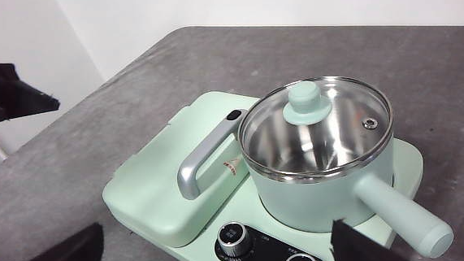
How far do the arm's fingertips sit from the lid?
264 millimeters
